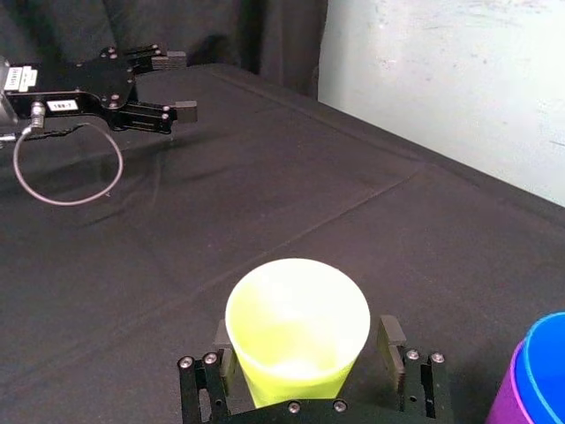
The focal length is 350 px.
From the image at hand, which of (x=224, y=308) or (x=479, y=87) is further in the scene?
(x=479, y=87)

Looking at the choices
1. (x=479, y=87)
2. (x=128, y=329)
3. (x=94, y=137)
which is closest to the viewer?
(x=128, y=329)

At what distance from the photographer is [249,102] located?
58.5 centimetres

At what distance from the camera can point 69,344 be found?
9.32 inches

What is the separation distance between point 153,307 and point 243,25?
2.274 feet

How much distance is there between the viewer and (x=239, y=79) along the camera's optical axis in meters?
0.686

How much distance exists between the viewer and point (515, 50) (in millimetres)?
550

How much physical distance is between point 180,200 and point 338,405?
0.293 m

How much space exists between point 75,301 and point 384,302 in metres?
0.236

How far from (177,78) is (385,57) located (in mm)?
447

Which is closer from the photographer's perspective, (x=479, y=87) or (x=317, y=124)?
(x=317, y=124)

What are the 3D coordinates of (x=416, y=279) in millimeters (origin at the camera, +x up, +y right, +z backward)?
(-49, 103, -275)

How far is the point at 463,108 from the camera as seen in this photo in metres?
0.652

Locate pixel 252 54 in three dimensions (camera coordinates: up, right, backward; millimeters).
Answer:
(383, -79, -812)

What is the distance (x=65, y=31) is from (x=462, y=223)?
0.751 m

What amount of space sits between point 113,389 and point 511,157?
2.231ft

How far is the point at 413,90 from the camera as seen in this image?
72.9 centimetres

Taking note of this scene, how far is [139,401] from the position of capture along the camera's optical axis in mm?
206

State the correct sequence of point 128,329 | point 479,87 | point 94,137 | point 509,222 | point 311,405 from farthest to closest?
point 479,87, point 94,137, point 509,222, point 128,329, point 311,405

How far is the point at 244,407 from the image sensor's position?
7.90 inches

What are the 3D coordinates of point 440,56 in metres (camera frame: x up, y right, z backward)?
(0.305, 0.294, -0.654)

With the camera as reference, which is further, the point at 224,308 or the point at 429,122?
the point at 429,122

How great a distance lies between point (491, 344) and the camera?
23.0 cm
